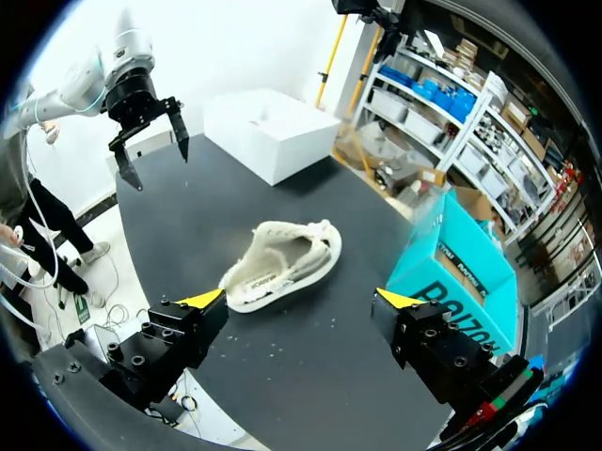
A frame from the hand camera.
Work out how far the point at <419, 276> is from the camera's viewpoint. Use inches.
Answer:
12.6 inches.
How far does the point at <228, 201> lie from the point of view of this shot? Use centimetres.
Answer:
45.9 centimetres.
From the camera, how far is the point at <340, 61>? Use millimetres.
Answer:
1597 millimetres.
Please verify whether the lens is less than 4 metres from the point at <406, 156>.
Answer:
Yes.
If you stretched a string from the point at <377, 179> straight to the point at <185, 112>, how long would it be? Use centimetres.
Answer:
179.0 centimetres.
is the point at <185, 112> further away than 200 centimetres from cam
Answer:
No.
